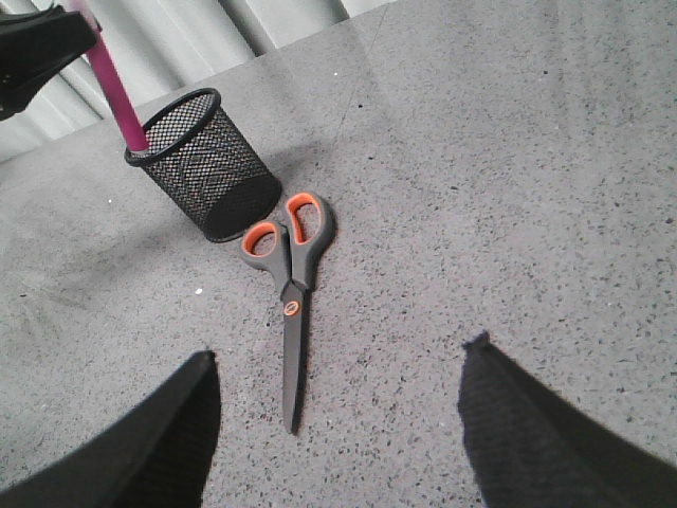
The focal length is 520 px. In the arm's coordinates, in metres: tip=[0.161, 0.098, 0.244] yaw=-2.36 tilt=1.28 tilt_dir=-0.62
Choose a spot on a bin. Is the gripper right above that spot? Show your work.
Bin: at (203, 161)
Spot straight below the gripper: below the image
Gap right in the image: about -0.141 m
Gap up in the image: about 0.279 m
Image right, in the arm's axes = (cos(yaw), sin(yaw)) = (cos(-2.36), sin(-2.36)) = (-0.710, -0.704)
Image up, in the arm's axes = (-sin(yaw), cos(yaw)) = (0.704, -0.710)
Move = gap right * image right + gap up * image up = -0.141 * (-0.710, -0.704) + 0.279 * (0.704, -0.710) = (0.297, -0.099) m
New position = tip + move = (0.161, 0.098) + (0.297, -0.099) = (0.458, -0.001) m
Length of the move = sqrt(0.297^2 + (-0.099)^2) = 0.313 m
Lined up (within 0.02 m)? 0.313 >= 0.02, so no
